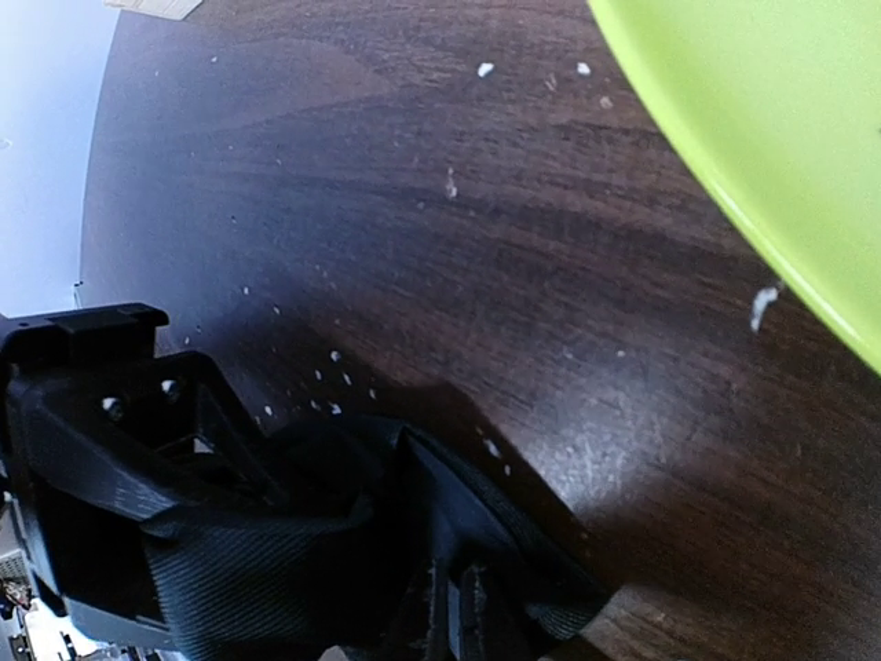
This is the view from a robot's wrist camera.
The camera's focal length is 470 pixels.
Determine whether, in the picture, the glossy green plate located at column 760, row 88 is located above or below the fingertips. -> above
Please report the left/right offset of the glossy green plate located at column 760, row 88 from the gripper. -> right: 3.9 cm
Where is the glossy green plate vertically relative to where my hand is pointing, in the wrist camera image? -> up: 9.7 cm
